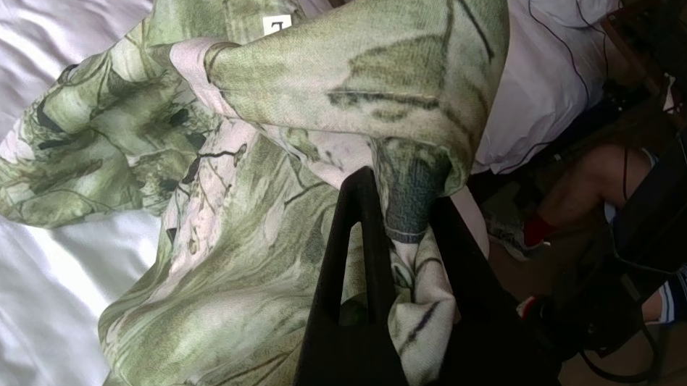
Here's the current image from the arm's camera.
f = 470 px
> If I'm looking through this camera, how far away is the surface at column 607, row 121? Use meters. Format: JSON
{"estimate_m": 1.238}
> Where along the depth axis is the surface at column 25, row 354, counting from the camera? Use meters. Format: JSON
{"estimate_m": 0.354}
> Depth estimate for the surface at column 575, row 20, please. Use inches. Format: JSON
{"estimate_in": 50.3}
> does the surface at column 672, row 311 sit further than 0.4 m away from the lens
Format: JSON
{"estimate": true}
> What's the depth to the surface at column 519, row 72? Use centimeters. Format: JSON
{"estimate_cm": 113.7}
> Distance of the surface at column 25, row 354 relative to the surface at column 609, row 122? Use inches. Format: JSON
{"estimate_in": 52.7}
